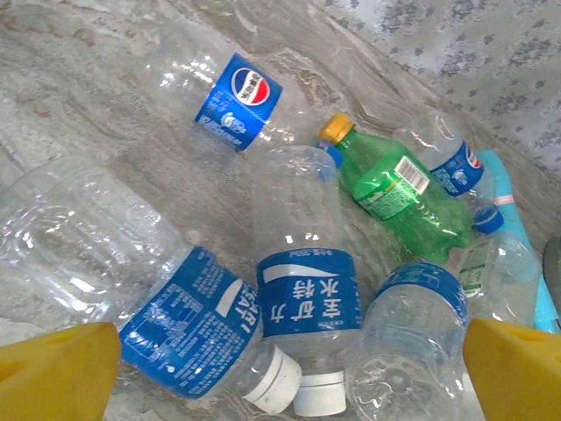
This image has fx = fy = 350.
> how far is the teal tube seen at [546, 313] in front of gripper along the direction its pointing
0.216 meters
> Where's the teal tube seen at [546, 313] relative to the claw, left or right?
right
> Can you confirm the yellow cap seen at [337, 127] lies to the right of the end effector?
yes
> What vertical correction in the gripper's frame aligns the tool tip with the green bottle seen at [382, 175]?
down: 0.022 meters
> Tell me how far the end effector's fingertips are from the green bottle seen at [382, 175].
0.209 meters
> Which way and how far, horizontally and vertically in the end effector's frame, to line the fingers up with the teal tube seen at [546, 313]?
right: 0.276 meters, down: 0.184 meters
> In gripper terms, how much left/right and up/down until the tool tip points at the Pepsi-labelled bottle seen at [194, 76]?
left: 0.062 meters, up: 0.055 meters
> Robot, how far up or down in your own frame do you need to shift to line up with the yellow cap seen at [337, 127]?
up: 0.012 meters
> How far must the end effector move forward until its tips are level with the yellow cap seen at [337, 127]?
0.216 meters
